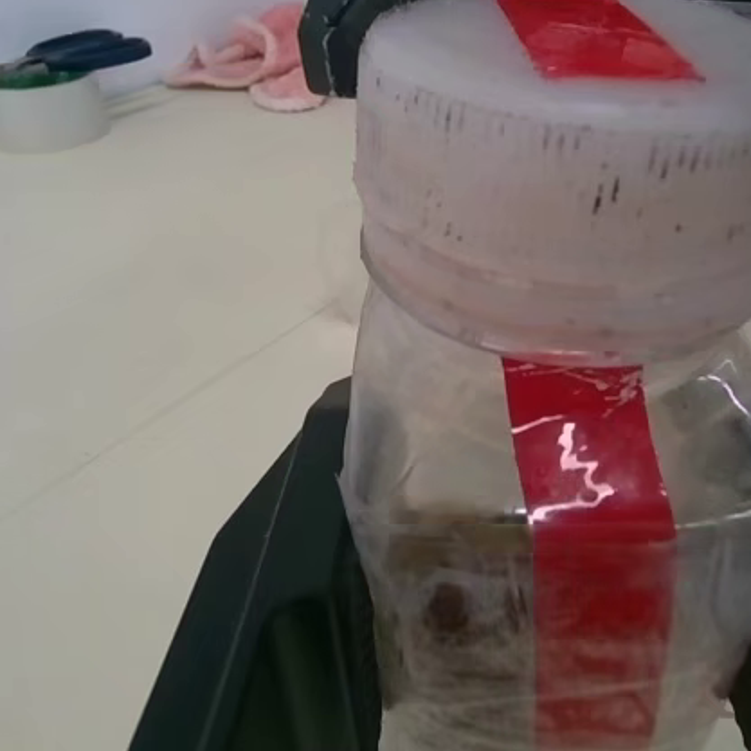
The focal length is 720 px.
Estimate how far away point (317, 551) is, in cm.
6.0
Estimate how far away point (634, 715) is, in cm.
6.6
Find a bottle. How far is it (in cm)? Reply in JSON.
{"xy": [580, 488], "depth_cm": 5.7}
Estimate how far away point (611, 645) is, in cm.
6.1
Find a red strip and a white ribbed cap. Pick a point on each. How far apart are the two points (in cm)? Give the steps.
Red strip: pixel (580, 431), depth ~ 5.8 cm
White ribbed cap: pixel (550, 215), depth ~ 5.4 cm
Difference across the image ~ 1.7 cm
Depth difference = 5.8 - 5.4 = 0.4 cm
Distance = sqrt(difference across the image**2 + depth difference**2) = sqrt(1.7**2 + 0.4**2) = 1.7 cm
